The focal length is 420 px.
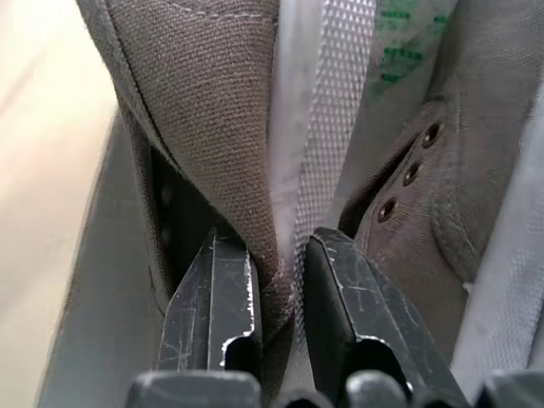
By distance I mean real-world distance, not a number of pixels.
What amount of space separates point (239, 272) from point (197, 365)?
2.0 cm

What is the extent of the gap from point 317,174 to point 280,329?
33mm

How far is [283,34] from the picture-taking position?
0.074 m

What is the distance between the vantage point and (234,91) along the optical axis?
0.074 m

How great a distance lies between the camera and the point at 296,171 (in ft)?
0.266

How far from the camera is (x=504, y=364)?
9.8 centimetres

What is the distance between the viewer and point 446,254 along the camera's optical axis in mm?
108

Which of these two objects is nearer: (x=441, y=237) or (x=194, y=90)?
(x=194, y=90)

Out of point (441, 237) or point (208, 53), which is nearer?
point (208, 53)

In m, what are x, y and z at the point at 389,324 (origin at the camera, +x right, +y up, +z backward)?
(0.018, -0.019, -0.065)

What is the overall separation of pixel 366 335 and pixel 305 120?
0.040 m

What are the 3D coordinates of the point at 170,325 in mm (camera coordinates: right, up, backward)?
(-16, -19, -64)

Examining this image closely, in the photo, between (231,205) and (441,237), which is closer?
(231,205)

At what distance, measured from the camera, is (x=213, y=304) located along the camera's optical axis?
6.3 cm

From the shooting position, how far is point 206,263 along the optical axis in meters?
0.075

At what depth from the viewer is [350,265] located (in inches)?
2.99

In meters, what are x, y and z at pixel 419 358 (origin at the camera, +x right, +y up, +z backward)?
(0.021, -0.022, -0.060)

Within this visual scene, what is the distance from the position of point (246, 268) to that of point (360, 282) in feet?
0.065

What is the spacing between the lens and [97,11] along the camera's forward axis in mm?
75
